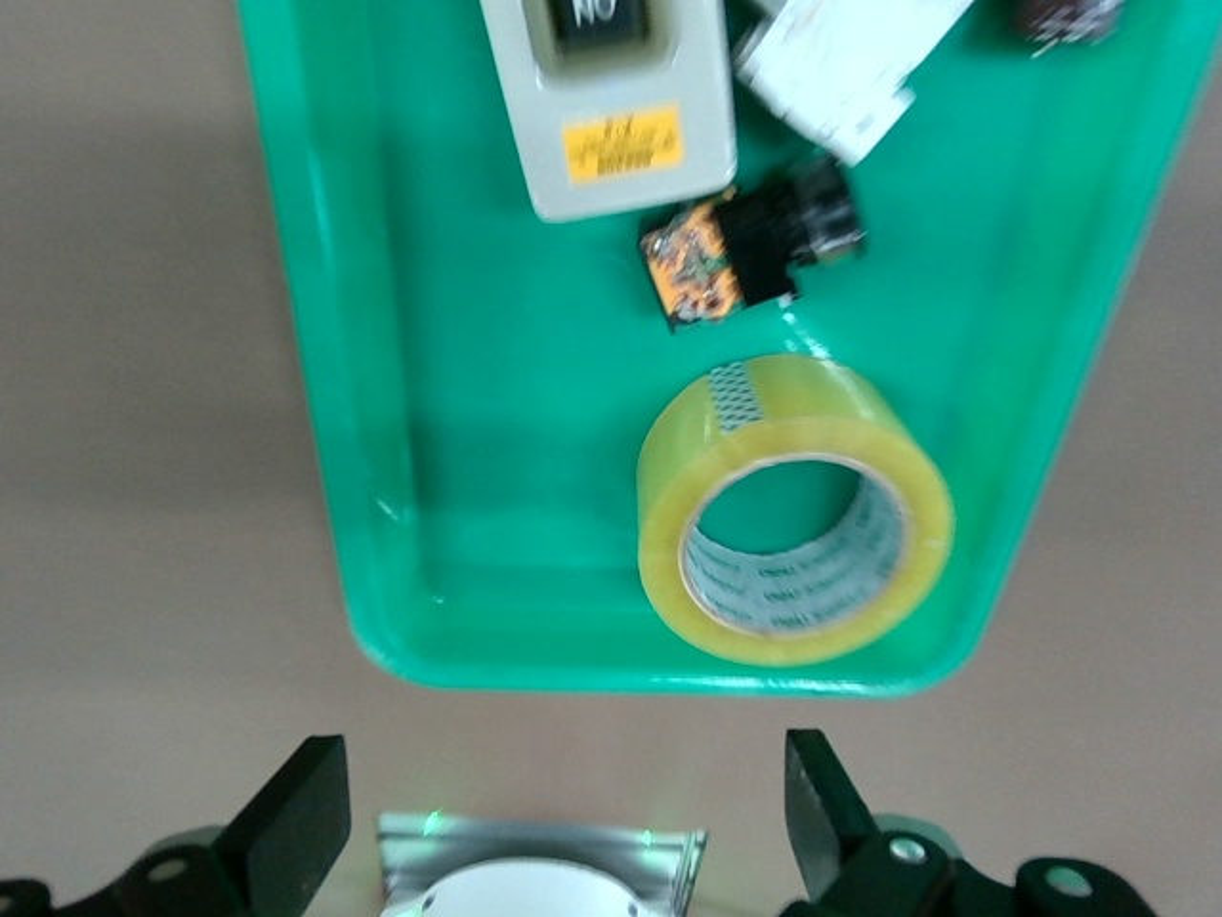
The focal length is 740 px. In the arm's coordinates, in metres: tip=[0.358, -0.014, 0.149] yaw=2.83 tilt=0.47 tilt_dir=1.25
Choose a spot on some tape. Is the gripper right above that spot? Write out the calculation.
Tape: at (808, 602)
Going straight down, the gripper lands at: (591, 425)
Offset right in the picture ~ 0.085 m
Offset up in the picture ~ -0.063 m
Picture right, in the arm's axes = (cos(yaw), sin(yaw)) = (cos(2.83), sin(2.83)) = (-0.952, 0.307)
Picture up, in the arm's axes = (-sin(yaw), cos(yaw)) = (-0.307, -0.952)
Move = offset right * picture right + offset up * picture up = 0.085 * (-0.952, 0.307) + (-0.063) * (-0.307, -0.952) = (-0.062, 0.086) m
Target = tip + move = (0.358, -0.014) + (-0.062, 0.086) = (0.296, 0.072) m
Length of the move = sqrt((-0.062)**2 + 0.086**2) = 0.106 m
Lined up (within 0.02 m)? 0.106 >= 0.02, so no
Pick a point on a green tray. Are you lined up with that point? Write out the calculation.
Green tray: at (489, 354)
Going straight down, the gripper lands at: (591, 425)
Offset right in the picture ~ -0.036 m
Offset up in the picture ~ 0.031 m
Picture right, in the arm's axes = (cos(yaw), sin(yaw)) = (cos(2.83), sin(2.83)) = (-0.952, 0.307)
Picture up, in the arm's axes = (-sin(yaw), cos(yaw)) = (-0.307, -0.952)
Move = offset right * picture right + offset up * picture up = -0.036 * (-0.952, 0.307) + 0.031 * (-0.307, -0.952) = (0.025, -0.041) m
Target = tip + move = (0.358, -0.014) + (0.025, -0.041) = (0.383, -0.055) m
Length of the move = sqrt(0.025**2 + (-0.041)**2) = 0.048 m
Lined up (within 0.02 m)? 0.048 >= 0.02, so no
